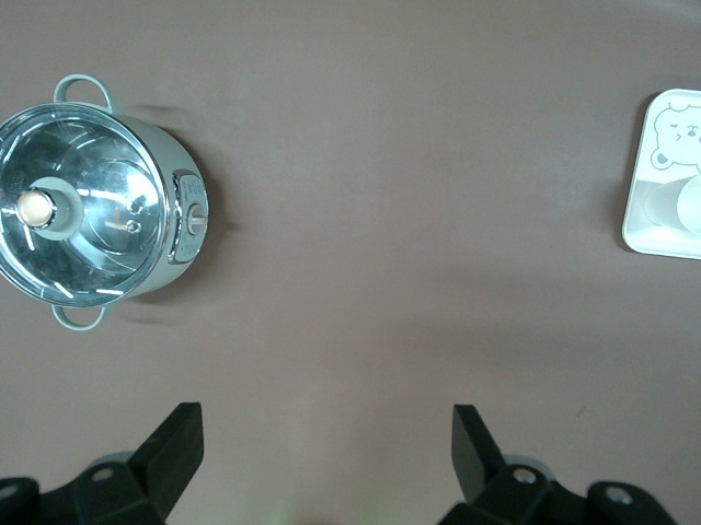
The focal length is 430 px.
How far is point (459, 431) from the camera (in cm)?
14.3
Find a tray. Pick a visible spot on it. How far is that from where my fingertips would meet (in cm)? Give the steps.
Where the fingertips would meet: pixel (327, 427), depth ≈ 16.4 cm
Tray: pixel (641, 223), depth ≈ 58.8 cm
Forward = object depth − fingertip depth = 58.8 − 16.4 = 42.4 cm
Right of the fingertips ≈ 41.2 cm
Down from the fingertips ≈ -12.3 cm
Distance = √(forward² + right² + down²) = √(42.4² + 41.2² + (-12.3)²) = 60.4 cm
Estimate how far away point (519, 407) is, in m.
0.644
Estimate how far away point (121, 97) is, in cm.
61.3
